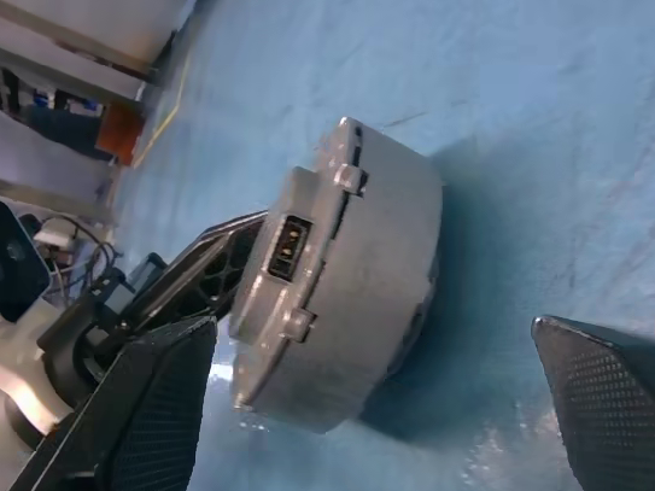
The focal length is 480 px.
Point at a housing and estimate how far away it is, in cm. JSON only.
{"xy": [343, 272], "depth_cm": 10.8}
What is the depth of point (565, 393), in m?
0.088
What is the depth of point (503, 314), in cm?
12.0
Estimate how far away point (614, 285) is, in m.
0.101
